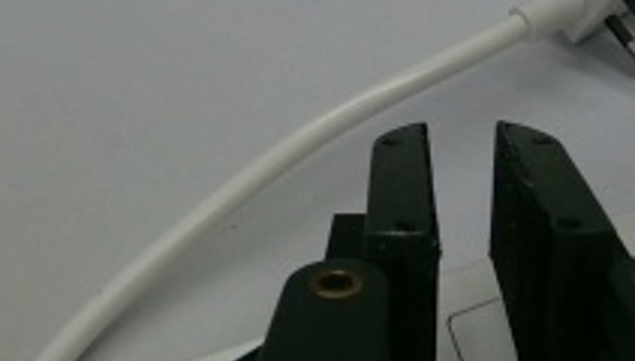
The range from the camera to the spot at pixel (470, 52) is 16 cm.
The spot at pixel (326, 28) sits 21 cm from the camera.
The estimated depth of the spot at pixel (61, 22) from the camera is 24 cm.
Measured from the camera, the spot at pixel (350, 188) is 17 cm away.
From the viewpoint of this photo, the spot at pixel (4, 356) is 17 cm away.
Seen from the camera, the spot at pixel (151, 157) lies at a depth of 19 cm.
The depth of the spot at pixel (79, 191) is 19 cm.
